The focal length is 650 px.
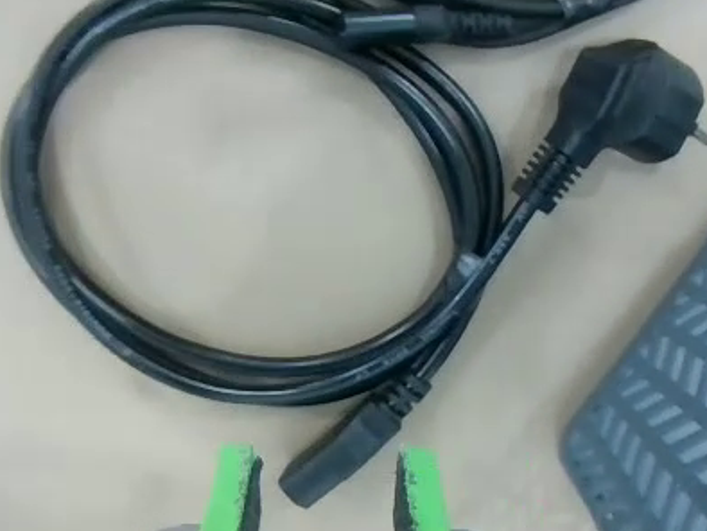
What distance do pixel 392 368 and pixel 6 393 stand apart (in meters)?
0.15

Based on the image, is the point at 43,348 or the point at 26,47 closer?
the point at 26,47

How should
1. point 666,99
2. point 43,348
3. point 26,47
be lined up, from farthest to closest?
point 43,348
point 26,47
point 666,99

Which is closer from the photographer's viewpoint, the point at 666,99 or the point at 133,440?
the point at 666,99

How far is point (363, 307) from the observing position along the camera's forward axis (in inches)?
8.73

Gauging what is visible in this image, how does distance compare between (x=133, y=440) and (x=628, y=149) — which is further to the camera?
(x=133, y=440)

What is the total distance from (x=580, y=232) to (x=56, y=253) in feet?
0.58

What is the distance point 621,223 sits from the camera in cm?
22.0

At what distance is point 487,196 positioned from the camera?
20.9cm

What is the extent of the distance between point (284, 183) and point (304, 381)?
6.6 centimetres

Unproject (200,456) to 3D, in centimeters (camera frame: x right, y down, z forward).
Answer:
(-5.7, 7.0, 23.1)

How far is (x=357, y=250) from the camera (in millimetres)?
218

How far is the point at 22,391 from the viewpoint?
222 mm

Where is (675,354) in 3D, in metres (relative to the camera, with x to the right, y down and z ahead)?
(0.111, 0.030, 0.206)

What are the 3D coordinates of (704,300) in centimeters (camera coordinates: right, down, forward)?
(12.4, 1.1, 20.8)

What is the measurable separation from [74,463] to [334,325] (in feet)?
0.38

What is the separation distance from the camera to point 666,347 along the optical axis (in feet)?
0.69

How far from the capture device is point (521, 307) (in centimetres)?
22.5

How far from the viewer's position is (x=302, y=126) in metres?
0.21

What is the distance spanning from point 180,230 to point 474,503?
0.15 metres

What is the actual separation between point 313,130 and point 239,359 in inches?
3.15

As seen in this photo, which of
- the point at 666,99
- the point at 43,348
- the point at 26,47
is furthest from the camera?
the point at 43,348

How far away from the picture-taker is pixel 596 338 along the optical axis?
0.750ft
